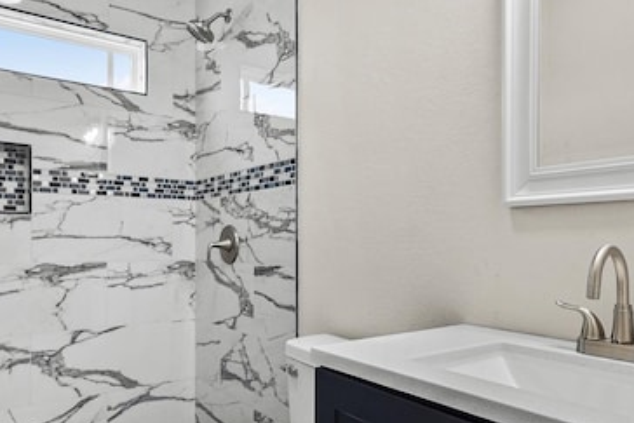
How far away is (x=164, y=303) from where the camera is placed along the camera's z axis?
254 cm

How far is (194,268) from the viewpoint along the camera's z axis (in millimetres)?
2635

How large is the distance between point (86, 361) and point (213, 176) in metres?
1.03

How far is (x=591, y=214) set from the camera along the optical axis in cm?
113

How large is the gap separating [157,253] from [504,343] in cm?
186

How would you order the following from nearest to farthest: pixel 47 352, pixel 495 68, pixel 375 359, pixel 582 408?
pixel 582 408 < pixel 375 359 < pixel 495 68 < pixel 47 352

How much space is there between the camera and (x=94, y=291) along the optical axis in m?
2.35

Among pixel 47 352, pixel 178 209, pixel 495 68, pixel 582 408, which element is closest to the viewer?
pixel 582 408

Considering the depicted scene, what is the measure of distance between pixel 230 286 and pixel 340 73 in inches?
42.0

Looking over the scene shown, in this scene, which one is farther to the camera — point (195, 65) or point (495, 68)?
point (195, 65)

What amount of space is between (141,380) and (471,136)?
1921 millimetres

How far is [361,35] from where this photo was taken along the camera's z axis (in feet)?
5.74

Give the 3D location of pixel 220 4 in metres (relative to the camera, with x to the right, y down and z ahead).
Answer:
(-0.46, -0.96, 2.55)

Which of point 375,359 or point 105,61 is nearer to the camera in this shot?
point 375,359

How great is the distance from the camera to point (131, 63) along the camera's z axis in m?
2.59

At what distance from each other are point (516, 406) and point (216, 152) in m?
2.04

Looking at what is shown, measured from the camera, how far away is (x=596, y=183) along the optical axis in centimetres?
111

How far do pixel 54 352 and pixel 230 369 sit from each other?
2.53ft

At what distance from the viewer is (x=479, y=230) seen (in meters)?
1.34

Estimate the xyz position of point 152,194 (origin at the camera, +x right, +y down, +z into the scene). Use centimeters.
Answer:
(-80, -8, 253)

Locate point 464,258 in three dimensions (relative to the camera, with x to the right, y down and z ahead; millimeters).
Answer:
(382, 126, 1368)

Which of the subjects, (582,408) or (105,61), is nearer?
(582,408)

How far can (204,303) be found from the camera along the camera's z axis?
8.34 ft
